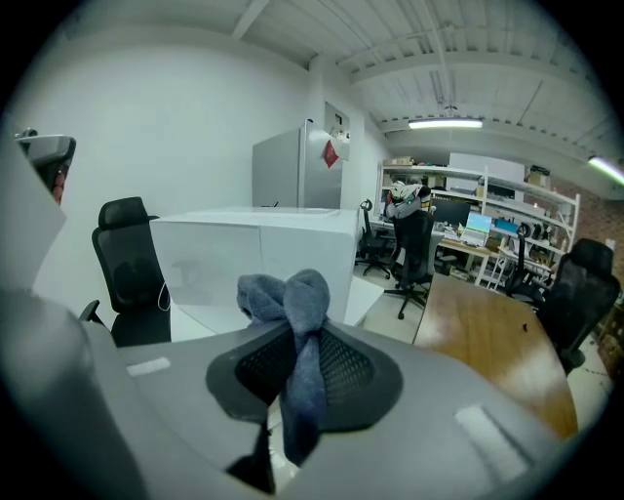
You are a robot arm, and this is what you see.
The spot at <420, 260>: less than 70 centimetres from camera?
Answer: No
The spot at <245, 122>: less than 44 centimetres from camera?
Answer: No
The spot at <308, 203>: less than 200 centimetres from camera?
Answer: Yes
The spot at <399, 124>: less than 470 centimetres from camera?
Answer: Yes
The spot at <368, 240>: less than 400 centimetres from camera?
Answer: Yes
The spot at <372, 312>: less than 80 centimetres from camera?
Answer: No
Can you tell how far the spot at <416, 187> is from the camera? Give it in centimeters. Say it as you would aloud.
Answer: Ninety-eight centimetres
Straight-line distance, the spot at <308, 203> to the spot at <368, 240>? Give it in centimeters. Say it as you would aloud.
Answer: One hundred forty-eight centimetres
